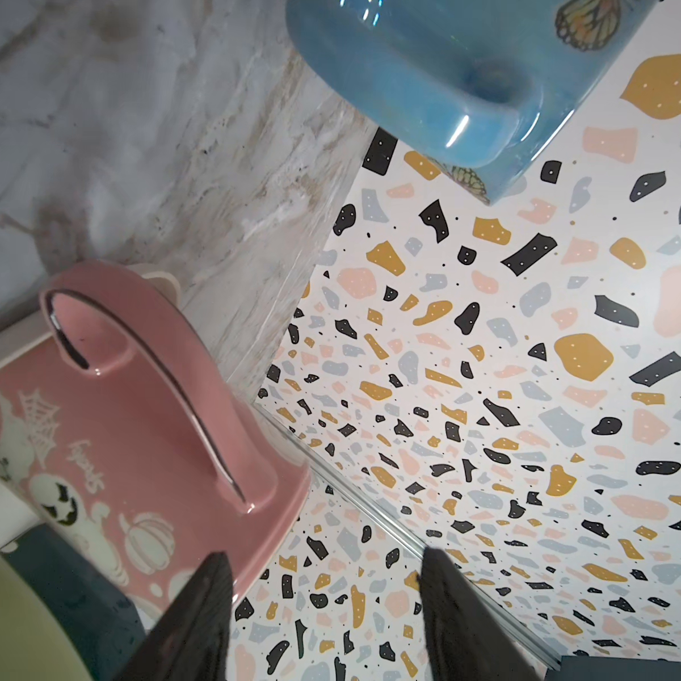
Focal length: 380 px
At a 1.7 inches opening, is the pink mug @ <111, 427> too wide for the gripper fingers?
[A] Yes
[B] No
[A]
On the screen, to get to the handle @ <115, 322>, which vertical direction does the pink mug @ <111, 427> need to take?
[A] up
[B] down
[A]
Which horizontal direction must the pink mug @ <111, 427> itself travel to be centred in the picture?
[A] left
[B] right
[B]
